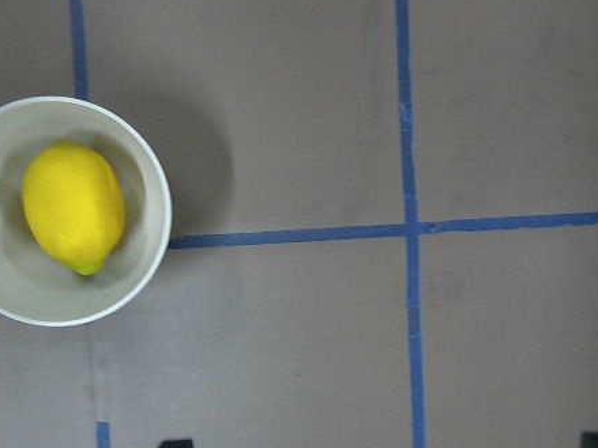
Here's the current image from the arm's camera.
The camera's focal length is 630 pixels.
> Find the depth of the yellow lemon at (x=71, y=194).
423 millimetres
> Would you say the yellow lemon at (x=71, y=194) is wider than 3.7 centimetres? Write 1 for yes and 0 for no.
1
